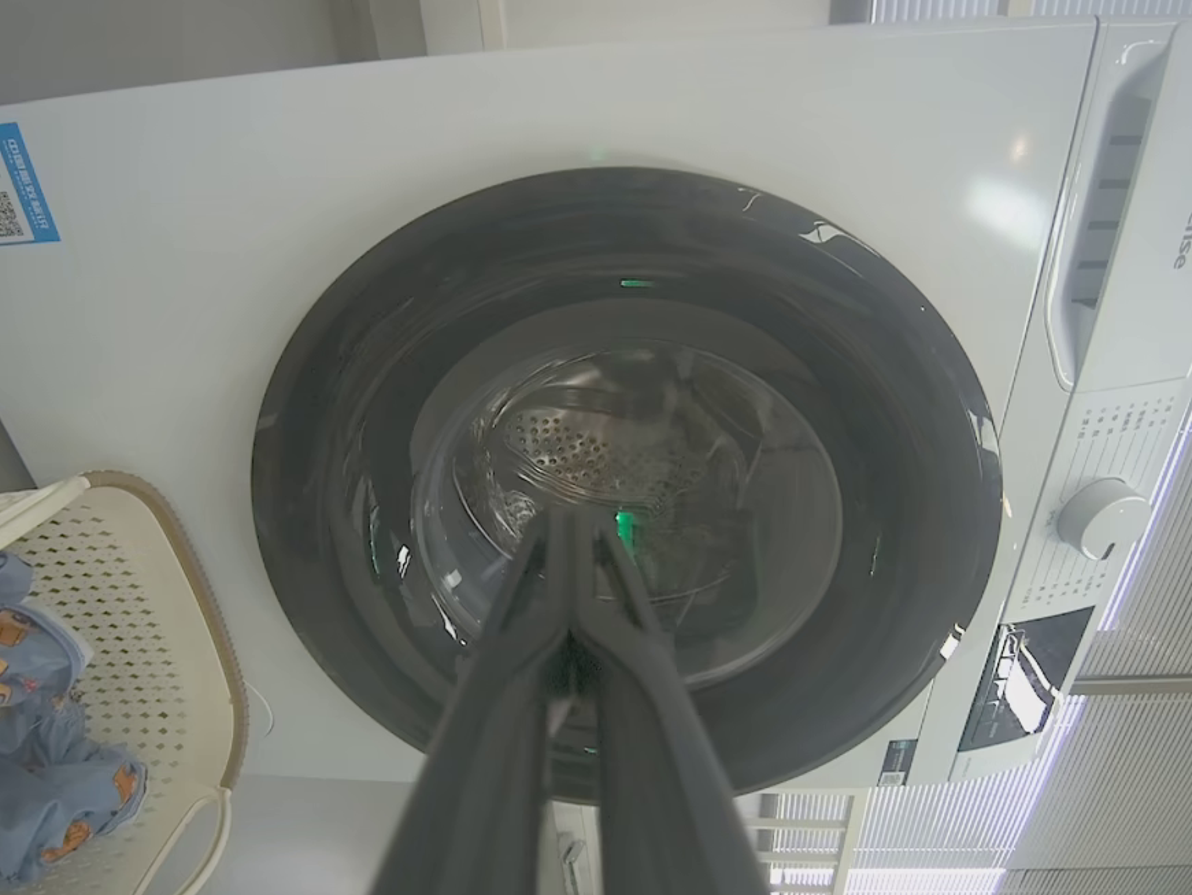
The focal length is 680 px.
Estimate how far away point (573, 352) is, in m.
0.41
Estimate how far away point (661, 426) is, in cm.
46.1
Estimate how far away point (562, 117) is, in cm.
35.2
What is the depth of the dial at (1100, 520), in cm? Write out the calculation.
True size ≈ 5.6 cm
Opposite edges: (1078, 552), (1127, 484)
Size in pixels = √((1127 - 1078)² + (552 - 484)²) = 84 px
Depth = focal length × true size / size in pixels = 680 × 5.6 / 84 = 45.3 cm
